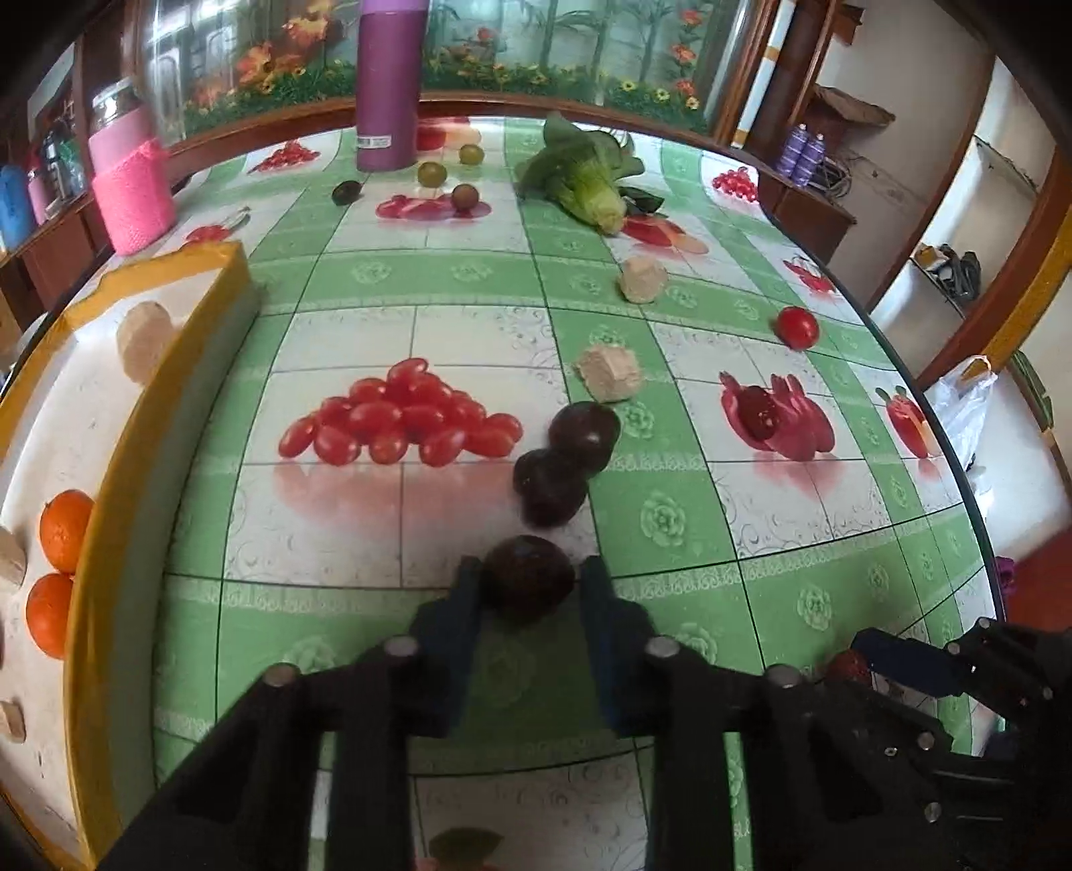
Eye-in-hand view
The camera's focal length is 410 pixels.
Tell me which of the red tomato and the red bumpy fruit at [757, 412] sits nearer to the lens. Reply in plain English. The red bumpy fruit, I think.
What's the minimum gripper opening that fits around the dark purple round fruit at [528, 593]? Reply in plain English. I'd estimate 0.027m.
Let me know the depth of the dark purple round fruit at [528, 593]. Reply in plain English. 0.110m or so.
Calculate the distance from the leafy green vegetable at [582, 181] to the dark purple round fruit at [528, 593]. Reply in plain English. Around 0.289m, point to point.
